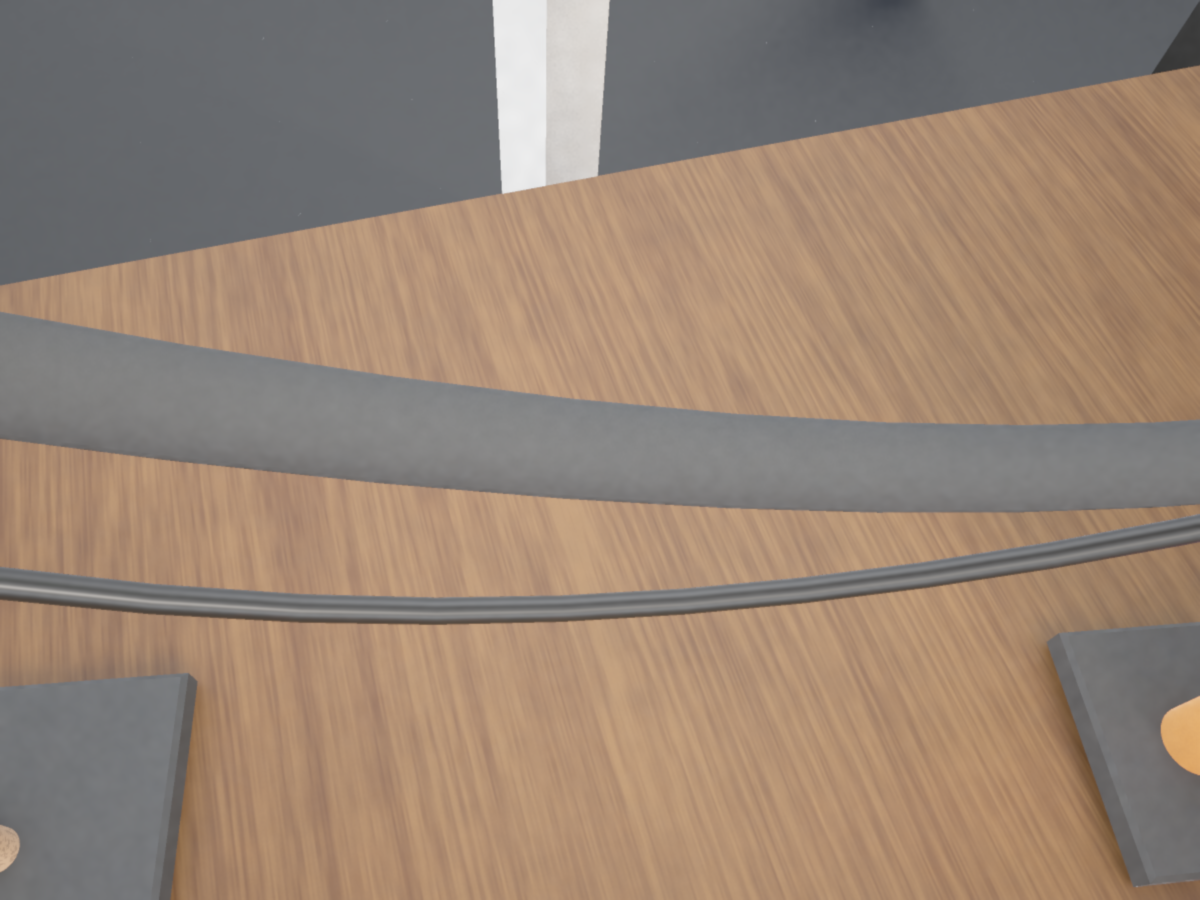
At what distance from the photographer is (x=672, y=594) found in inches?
6.79

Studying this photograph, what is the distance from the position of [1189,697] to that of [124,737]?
409 mm

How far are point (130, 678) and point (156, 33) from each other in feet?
5.856

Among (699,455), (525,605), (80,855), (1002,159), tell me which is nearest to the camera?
(699,455)

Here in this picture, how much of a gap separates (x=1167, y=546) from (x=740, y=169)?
40.4cm

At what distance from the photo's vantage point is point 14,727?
337 mm

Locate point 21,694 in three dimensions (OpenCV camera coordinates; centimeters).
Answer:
(-21.5, 9.1, 34.3)

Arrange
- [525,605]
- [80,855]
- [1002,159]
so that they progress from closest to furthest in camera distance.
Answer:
[525,605]
[80,855]
[1002,159]

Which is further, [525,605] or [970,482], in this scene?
[525,605]

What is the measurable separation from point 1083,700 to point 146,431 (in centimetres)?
37.3

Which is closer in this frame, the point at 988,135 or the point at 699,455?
the point at 699,455

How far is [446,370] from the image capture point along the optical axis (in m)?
0.446

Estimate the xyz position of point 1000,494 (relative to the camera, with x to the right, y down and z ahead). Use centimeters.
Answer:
(5.8, 0.6, 13.3)

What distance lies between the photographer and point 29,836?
0.319 m

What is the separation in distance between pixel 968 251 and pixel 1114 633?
0.734 ft

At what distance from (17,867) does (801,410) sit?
1.185ft

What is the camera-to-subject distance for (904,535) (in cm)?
41.4

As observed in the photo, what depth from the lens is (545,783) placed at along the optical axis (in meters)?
0.351

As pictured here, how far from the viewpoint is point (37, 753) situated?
333 mm

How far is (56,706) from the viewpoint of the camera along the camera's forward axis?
1.120 ft

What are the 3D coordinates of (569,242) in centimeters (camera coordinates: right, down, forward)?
(-1.6, -11.1, 49.3)

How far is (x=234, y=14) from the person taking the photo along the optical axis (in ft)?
5.892
